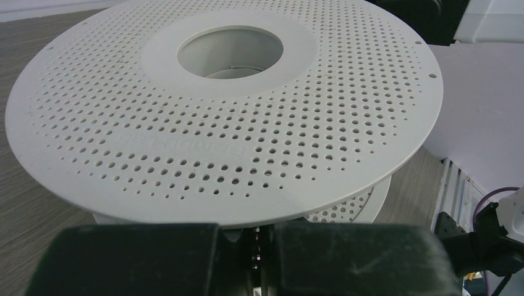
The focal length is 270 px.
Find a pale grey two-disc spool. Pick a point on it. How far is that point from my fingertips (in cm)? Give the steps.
Where the fingertips would meet: at (257, 181), depth ≈ 14.9 cm
Pale grey two-disc spool: at (157, 146), depth ≈ 9.0 cm
Forward = object depth − fingertip depth = 9.0 − 14.9 = -5.9 cm
Right of the fingertips ≈ -3.3 cm
Down from the fingertips ≈ -1.9 cm
Distance = √(forward² + right² + down²) = √((-5.9)² + (-3.3)² + (-1.9)²) = 7.0 cm
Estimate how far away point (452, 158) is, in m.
0.702
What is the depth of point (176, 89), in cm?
10.9
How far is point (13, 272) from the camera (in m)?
0.241
